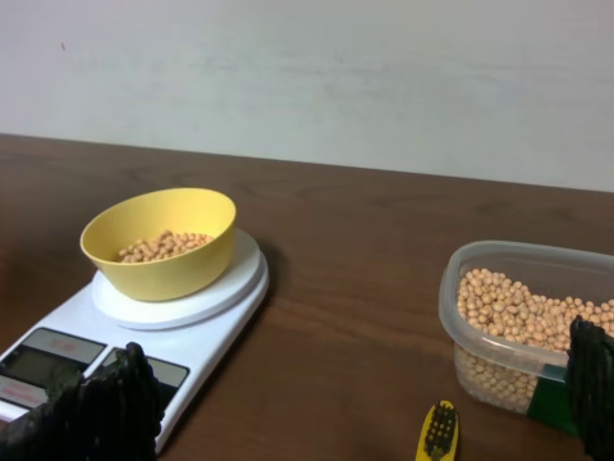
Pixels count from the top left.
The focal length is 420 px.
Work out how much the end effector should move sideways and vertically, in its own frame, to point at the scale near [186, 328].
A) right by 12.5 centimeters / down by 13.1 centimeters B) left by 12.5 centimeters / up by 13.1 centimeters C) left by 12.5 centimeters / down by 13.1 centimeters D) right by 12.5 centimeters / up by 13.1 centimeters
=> C)
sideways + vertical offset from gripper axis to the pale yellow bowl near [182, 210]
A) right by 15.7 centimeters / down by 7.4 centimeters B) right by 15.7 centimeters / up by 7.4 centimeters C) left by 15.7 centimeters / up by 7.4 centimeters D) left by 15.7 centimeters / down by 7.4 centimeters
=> D)
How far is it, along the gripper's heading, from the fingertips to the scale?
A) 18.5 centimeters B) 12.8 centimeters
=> A)
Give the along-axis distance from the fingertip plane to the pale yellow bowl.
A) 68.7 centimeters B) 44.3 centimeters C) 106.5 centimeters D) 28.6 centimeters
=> D)
